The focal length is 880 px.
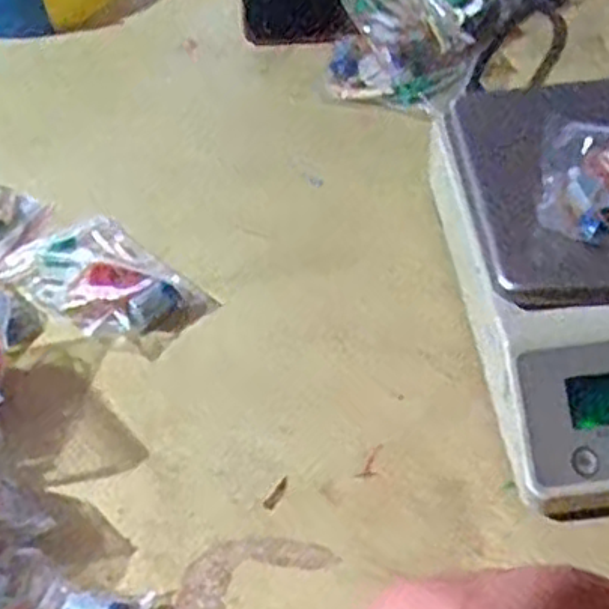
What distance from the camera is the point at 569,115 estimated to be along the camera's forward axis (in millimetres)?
467

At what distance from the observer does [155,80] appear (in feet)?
2.11

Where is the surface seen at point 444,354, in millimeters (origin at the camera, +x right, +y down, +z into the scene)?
(77, 27, 487)

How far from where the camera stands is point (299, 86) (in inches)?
25.16

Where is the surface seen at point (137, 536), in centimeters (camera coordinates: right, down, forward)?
(-8.1, 11.2, 43.2)

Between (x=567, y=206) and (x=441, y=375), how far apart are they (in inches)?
4.44

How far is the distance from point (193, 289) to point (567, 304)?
0.708 feet

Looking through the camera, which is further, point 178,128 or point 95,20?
point 95,20

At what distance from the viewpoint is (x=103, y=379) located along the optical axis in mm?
491

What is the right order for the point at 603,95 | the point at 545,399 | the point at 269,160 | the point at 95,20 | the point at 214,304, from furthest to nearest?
the point at 95,20
the point at 269,160
the point at 214,304
the point at 603,95
the point at 545,399

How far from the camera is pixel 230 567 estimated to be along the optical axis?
42.0 cm

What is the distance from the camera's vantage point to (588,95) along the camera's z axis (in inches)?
18.48

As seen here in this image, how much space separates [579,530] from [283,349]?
0.18m

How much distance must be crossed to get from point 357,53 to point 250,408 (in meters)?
0.30

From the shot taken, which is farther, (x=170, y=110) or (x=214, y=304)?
(x=170, y=110)

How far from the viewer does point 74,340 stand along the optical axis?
504 mm

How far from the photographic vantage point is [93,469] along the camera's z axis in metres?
0.46

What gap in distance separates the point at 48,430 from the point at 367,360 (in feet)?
0.57

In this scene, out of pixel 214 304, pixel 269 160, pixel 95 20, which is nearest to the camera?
pixel 214 304

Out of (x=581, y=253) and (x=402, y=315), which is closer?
(x=581, y=253)

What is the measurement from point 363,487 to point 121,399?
0.463 ft

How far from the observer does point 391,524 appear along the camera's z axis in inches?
16.90

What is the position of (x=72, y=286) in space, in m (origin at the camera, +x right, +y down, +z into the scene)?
(-0.134, -0.011, 0.513)
